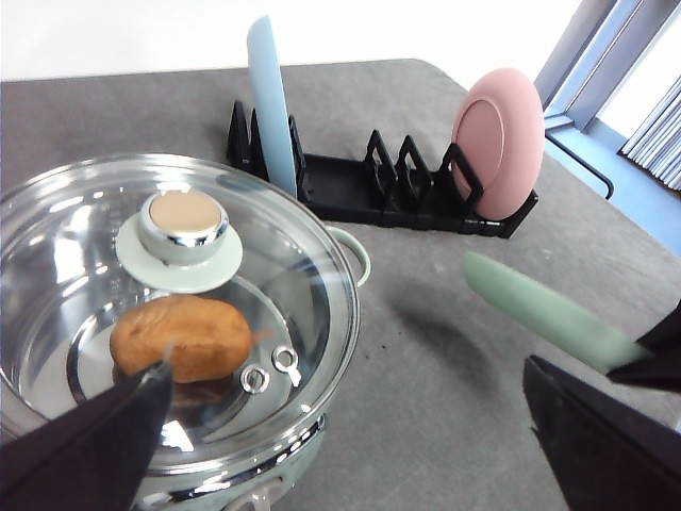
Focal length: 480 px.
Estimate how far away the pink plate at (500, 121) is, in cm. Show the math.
True span: about 19.1 cm
Opposite edges: (497, 69), (497, 219)
Apparent span = 219 - 69 = 150 px
Distance = focal length * true span / apparent span = 480 * 19.1 / 150 = 61.1 cm
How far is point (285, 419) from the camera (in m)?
0.277
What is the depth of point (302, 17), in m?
0.846
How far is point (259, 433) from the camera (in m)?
0.267
